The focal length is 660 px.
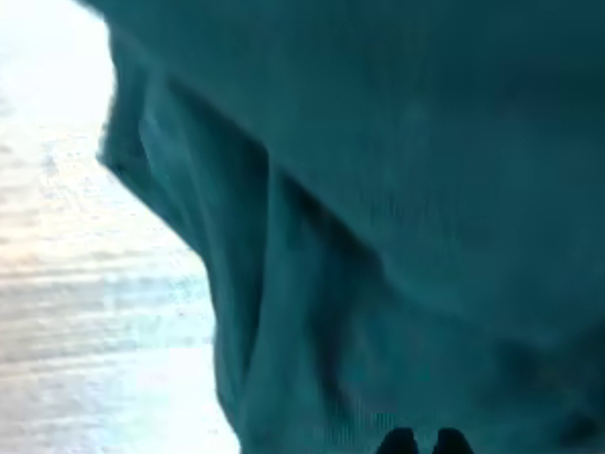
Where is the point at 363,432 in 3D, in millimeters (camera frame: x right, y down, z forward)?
(14, 45, 146)

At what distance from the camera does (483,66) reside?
114 millimetres

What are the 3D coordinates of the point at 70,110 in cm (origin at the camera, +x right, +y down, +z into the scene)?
(-4.8, -2.5, 15.3)

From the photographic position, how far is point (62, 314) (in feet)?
0.563

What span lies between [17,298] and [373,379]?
0.090m

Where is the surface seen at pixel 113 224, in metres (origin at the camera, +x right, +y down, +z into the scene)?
(-0.041, 0.000, 0.159)

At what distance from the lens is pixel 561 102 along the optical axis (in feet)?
0.363

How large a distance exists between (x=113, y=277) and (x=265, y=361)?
43 millimetres

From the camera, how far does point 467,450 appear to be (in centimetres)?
8.2

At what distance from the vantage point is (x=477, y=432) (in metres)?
0.139

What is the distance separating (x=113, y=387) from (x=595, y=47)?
13.6cm

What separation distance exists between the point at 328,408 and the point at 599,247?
0.223ft

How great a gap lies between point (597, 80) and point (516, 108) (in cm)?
1.5

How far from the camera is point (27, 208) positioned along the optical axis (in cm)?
16.5

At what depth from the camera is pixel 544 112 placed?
4.40 inches

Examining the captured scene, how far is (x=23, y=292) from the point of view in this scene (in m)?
0.173

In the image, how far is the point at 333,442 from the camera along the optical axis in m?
0.149

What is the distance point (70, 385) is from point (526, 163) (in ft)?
0.415
